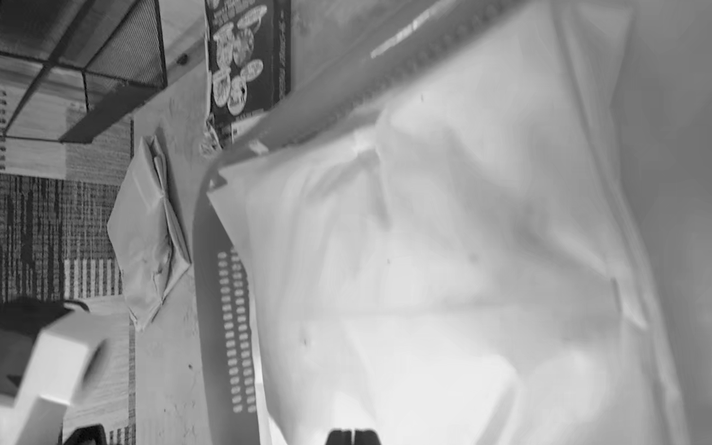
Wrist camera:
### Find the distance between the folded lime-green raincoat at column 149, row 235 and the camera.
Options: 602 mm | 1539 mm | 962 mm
602 mm

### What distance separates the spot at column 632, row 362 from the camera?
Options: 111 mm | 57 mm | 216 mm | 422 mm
111 mm

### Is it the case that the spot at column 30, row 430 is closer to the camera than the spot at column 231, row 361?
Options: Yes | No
Yes

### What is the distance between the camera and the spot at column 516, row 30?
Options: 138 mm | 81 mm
138 mm

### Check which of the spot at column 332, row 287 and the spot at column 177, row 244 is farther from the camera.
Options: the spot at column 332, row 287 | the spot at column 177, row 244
the spot at column 177, row 244

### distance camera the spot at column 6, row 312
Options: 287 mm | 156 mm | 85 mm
156 mm

